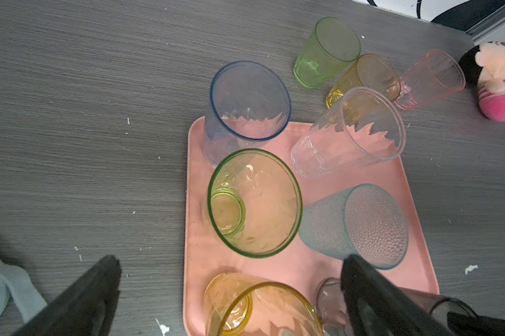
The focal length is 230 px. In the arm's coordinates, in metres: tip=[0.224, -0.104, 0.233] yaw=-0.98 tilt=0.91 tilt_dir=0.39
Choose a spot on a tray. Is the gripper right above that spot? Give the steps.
Tray: at (300, 266)
Spot straight below the gripper: (183, 256)
Offset right in the image ≈ 0.161 m
Offset up in the image ≈ -0.014 m
Image right, in the arm's axes = (cos(yaw), sin(yaw)) = (cos(-0.98), sin(-0.98)) = (0.557, -0.830)
Image up, in the arm's axes = (-sin(yaw), cos(yaw)) = (0.830, 0.557)
Move = offset right × image right + offset up × image up = 0.161 × (0.557, -0.830) + (-0.014) × (0.830, 0.557) = (0.078, -0.141) m
Goal = tip + move = (0.224, -0.104) + (0.078, -0.141) = (0.302, -0.245) m
Length of the move = √(0.078² + (-0.141)²) = 0.161 m
Lined up (within 0.02 m)? 0.161 ≥ 0.02, so no
